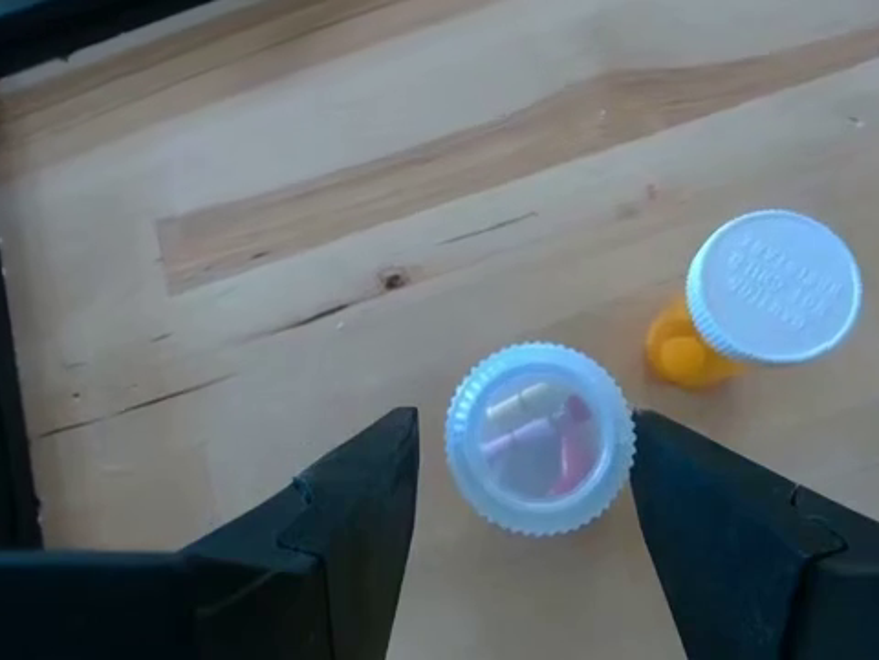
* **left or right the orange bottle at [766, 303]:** right
